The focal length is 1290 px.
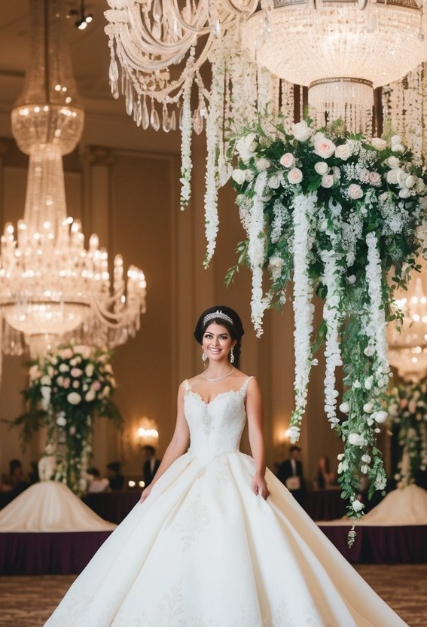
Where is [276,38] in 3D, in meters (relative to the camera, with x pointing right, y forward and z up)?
(0.34, 6.89, 1.48)

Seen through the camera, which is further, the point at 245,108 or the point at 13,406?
the point at 13,406

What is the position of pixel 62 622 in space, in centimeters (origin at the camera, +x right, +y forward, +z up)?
(-68, 592, -139)

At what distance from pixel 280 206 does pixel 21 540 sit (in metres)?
6.85

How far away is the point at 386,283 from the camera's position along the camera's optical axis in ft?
21.4

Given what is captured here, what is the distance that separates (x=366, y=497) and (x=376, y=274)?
1234 centimetres

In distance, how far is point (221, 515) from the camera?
583 centimetres

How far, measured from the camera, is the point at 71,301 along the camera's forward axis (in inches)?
520

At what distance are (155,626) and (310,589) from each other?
2.30ft

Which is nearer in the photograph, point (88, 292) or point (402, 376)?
point (88, 292)

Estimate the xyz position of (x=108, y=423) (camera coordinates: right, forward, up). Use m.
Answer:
(-1.52, 18.84, -1.59)

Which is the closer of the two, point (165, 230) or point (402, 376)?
point (402, 376)

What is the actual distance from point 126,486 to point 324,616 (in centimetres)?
1303

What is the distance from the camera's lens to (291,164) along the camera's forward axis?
20.8 feet

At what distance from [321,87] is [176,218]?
1277 centimetres

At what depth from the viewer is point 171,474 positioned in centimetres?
621

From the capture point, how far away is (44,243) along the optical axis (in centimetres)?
1303

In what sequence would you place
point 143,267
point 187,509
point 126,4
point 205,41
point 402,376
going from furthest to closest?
point 143,267
point 402,376
point 205,41
point 126,4
point 187,509

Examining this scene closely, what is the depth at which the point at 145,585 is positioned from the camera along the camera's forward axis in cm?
569

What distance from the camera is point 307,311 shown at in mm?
6460

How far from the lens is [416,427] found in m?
15.1

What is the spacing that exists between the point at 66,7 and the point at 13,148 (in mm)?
4681

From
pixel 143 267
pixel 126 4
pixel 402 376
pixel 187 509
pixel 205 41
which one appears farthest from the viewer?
pixel 143 267
